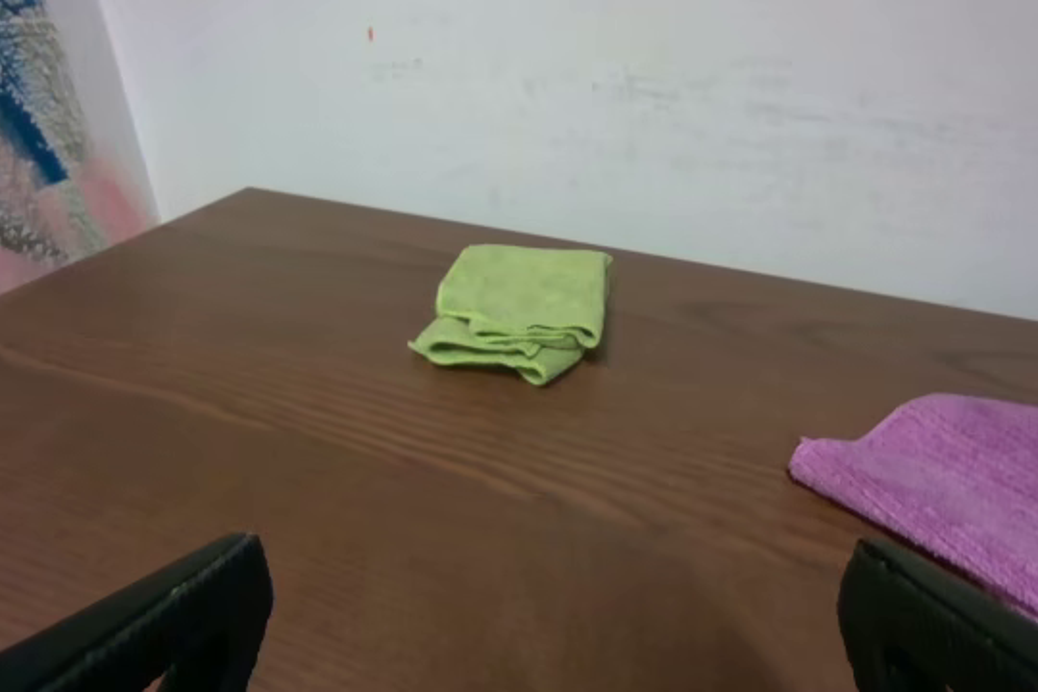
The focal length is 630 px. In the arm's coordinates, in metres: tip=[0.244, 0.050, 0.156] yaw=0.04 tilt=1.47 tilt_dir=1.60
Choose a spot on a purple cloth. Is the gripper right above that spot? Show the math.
Purple cloth: pixel (1017, 487)
Going straight down, the gripper lands: below the picture
Offset right in the picture ≈ 0.284 m
Offset up in the picture ≈ 0.201 m
Picture right, in the arm's axes = (cos(yaw), sin(yaw)) = (cos(0.04), sin(0.04)) = (0.999, 0.040)
Picture up, in the arm's axes = (-sin(yaw), cos(yaw)) = (-0.040, 0.999)
Move = offset right × picture right + offset up × picture up = 0.284 × (0.999, 0.040) + 0.201 × (-0.040, 0.999) = (0.276, 0.212) m
Target = tip + move = (0.244, 0.050) + (0.276, 0.212) = (0.520, 0.262) m
Length of the move = √(0.276² + 0.212²) = 0.348 m
Lined up (within 0.02 m)? 0.348 ≥ 0.02, so no
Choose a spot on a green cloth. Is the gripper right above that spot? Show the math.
Green cloth: pixel (521, 295)
Going straight down, the gripper lands: below the picture
Offset right in the picture ≈ -0.012 m
Offset up in the picture ≈ 0.340 m
Picture right, in the arm's axes = (cos(yaw), sin(yaw)) = (cos(0.04), sin(0.04)) = (0.999, 0.040)
Picture up, in the arm's axes = (-sin(yaw), cos(yaw)) = (-0.040, 0.999)
Move = offset right × picture right + offset up × picture up = -0.012 × (0.999, 0.040) + 0.340 × (-0.040, 0.999) = (-0.026, 0.339) m
Target = tip + move = (0.244, 0.050) + (-0.026, 0.339) = (0.218, 0.389) m
Length of the move = √((-0.026)² + 0.339²) = 0.340 m
Lined up (within 0.02 m)? 0.340 ≥ 0.02, so no
